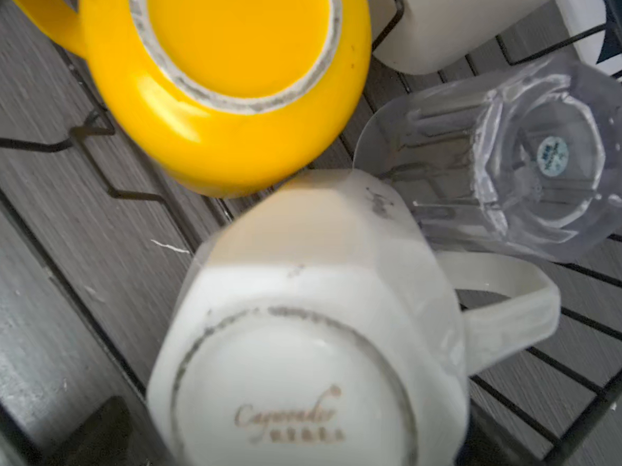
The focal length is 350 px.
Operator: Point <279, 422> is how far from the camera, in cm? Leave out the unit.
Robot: 6.6
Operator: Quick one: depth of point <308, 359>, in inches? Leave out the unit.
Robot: 2.5
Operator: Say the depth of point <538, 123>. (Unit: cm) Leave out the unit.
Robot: 11.8
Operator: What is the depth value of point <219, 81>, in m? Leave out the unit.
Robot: 0.079
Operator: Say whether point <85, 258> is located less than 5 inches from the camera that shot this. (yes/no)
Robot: no
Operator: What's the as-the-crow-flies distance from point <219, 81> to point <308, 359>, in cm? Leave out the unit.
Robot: 5.9
